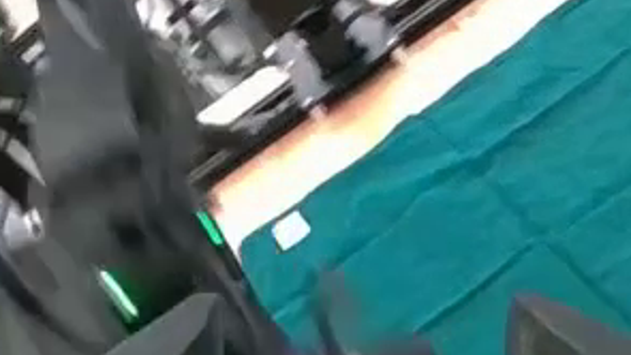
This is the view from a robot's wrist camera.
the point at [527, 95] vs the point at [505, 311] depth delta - 13.8 cm.
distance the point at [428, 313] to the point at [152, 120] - 26.1 cm.
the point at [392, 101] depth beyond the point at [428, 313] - 21.5 cm.
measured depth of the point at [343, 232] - 60.0 cm.
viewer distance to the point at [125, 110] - 30.6 cm.
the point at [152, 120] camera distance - 30.8 cm.
